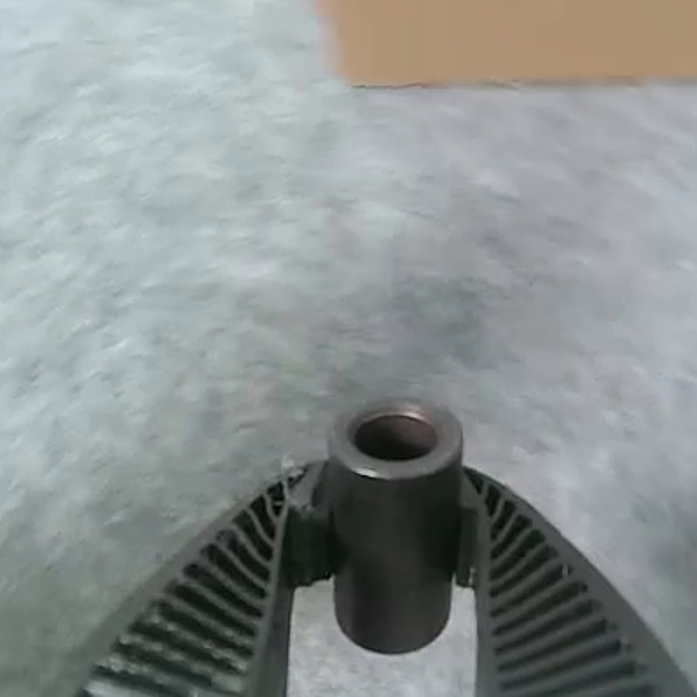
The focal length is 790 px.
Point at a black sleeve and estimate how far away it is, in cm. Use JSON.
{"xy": [395, 538], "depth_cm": 11.4}
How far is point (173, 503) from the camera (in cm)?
24.6
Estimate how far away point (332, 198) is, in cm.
29.0
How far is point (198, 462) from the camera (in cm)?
25.1
